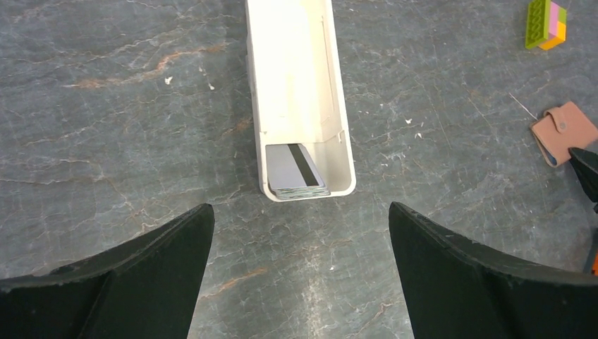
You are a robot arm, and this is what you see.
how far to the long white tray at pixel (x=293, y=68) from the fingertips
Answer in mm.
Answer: 280 millimeters
